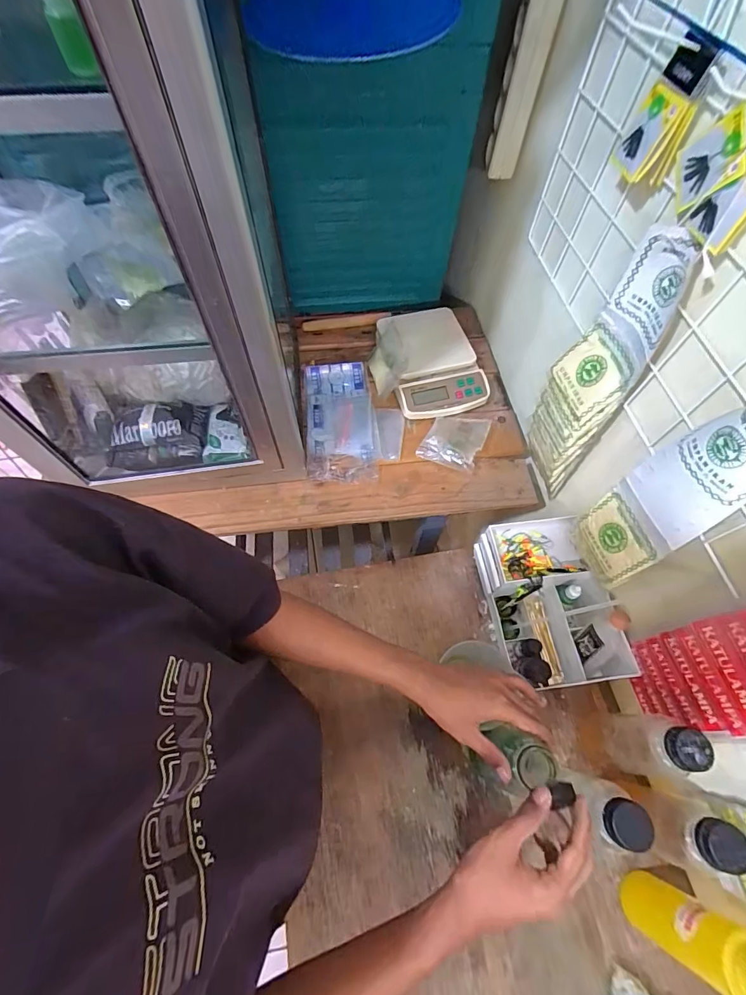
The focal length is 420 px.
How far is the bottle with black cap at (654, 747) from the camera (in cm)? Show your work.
Edges: (576, 740), (714, 750)
Actual size: about 16.5 cm
Size in pixels = sqrt((714 - 576)^2 + (750 - 740)^2) = 138 px
Depth = focal length * actual size / size in pixels = 420 * 16.5 / 138 = 50.2 cm
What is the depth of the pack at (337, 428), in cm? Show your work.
Edges: (338, 362), (346, 480)
Actual size: about 20.1 cm
Size in pixels = sqrt((346 - 338)^2 + (480 - 362)^2) = 118 px
Depth = focal length * actual size / size in pixels = 420 * 20.1 / 118 = 71.5 cm
